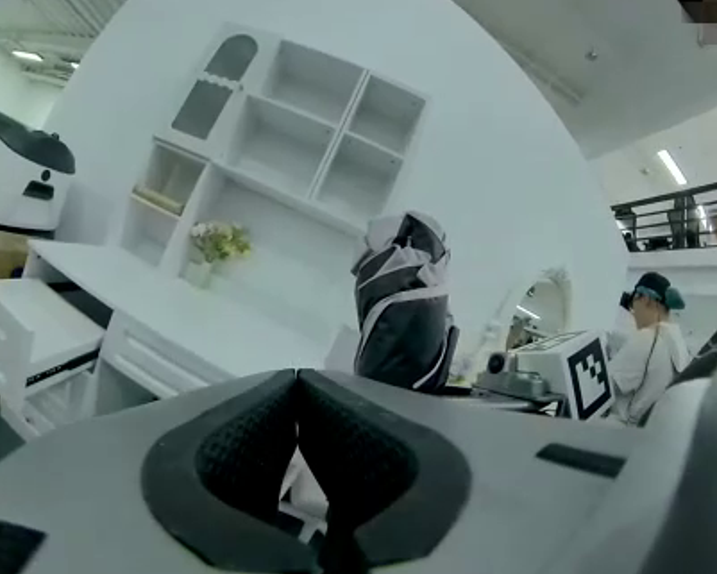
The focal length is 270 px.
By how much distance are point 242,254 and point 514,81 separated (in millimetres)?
1995

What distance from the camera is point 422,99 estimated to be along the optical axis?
1.021 metres

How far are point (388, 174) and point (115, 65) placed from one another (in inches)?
71.76

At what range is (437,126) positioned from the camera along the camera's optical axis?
51.67 inches

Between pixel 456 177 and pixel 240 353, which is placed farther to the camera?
pixel 456 177

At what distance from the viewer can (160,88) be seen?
96.7cm

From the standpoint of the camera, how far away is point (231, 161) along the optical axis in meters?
1.038

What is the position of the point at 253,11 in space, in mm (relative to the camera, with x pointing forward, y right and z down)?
(1009, -537, -1620)

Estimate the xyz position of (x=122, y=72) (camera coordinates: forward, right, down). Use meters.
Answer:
(0.890, -1.358, -1.263)

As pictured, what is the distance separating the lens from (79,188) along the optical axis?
3.073ft

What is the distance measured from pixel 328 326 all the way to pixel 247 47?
1354mm

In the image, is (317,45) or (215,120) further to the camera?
(317,45)

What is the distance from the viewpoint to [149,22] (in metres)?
0.868

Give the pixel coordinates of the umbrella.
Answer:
(404,303)

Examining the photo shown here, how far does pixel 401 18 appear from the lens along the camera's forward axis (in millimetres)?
1203

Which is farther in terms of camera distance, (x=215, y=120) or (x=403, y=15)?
(x=403, y=15)

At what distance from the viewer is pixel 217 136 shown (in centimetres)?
85.3

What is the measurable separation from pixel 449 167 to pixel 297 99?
87.1cm

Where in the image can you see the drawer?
[34, 320]
